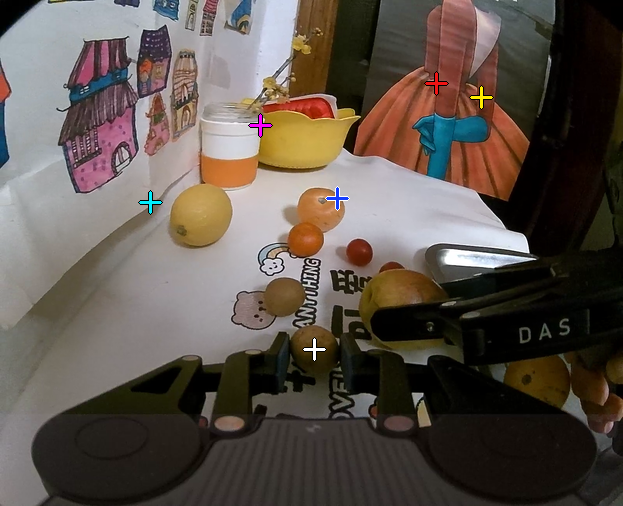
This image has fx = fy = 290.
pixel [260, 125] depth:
32.8cm
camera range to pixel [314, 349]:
14.4cm
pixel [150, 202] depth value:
23.0cm
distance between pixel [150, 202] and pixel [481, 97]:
90.4cm
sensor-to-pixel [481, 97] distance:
64.7cm
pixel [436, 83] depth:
64.4cm
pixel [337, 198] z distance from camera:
28.9cm
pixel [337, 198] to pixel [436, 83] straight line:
66.7cm
